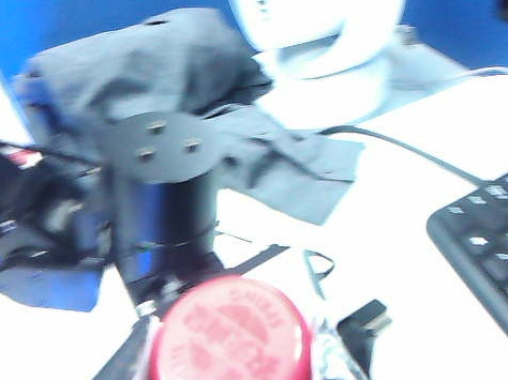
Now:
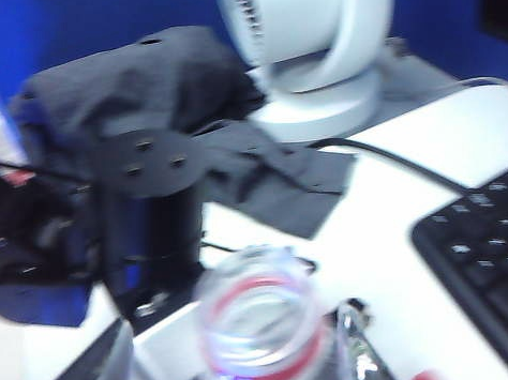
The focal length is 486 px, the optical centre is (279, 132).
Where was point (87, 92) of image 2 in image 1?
[93, 73]
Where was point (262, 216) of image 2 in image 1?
[271, 202]
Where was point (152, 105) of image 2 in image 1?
[160, 87]
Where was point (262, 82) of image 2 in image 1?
[269, 67]
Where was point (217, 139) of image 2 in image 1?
[226, 124]
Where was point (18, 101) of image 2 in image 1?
[23, 80]
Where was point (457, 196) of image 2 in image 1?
[472, 187]
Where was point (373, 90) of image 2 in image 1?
[382, 78]
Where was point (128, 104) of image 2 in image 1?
[135, 86]
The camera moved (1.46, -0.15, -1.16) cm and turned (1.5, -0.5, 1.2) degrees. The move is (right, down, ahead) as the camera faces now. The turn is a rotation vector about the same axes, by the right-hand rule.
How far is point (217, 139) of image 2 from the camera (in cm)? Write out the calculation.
In image 1: (226, 124)
Lens distortion: small
Corrected for the turn = (226, 124) rotated by (-1.5, 0.5, -1.2) degrees = (230, 138)
Parallax in x = 230 - 217 = 13 px
Pixels from centre = 230 - 279 = -49 px
Depth = (focal length * move right - pixels from centre * move ahead) / parallax = (486 * 1.46 - (-49) * (-1.16)) / 13 = (709.56 - 56.84) / 13 = 652.72 / 13 = 50.2 cm
